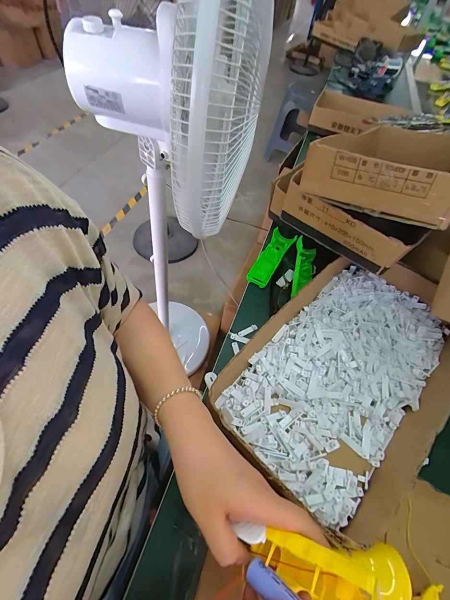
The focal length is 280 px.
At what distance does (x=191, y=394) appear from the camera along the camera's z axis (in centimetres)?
29.9

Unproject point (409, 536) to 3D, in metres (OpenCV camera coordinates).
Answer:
(0.222, 0.284, 0.335)

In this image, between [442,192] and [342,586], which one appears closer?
[342,586]

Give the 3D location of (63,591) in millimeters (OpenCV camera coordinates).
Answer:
(-103, 184, 177)

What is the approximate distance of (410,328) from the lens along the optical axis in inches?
18.74

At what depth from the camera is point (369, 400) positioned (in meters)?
0.41

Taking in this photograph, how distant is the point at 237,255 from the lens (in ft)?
5.26

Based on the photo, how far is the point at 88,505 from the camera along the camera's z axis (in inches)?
7.85

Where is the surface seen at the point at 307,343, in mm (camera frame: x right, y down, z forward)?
(130, 68, 438)

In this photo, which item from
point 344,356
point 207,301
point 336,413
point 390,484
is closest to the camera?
point 390,484

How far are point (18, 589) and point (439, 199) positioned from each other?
0.51 meters

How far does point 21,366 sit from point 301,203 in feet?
1.50

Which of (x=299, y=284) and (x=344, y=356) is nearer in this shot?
(x=344, y=356)

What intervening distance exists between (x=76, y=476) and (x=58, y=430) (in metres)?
0.04

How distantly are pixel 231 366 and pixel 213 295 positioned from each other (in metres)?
1.07

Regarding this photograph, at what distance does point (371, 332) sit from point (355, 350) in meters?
0.06

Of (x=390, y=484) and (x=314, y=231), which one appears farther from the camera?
(x=314, y=231)

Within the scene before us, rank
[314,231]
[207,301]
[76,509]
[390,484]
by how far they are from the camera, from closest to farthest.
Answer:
1. [76,509]
2. [390,484]
3. [314,231]
4. [207,301]

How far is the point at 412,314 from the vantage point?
19.37 inches

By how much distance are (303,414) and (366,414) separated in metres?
0.10

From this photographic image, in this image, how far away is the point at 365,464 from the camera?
0.35m

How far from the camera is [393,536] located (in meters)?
0.34

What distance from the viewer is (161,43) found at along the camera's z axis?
0.34m
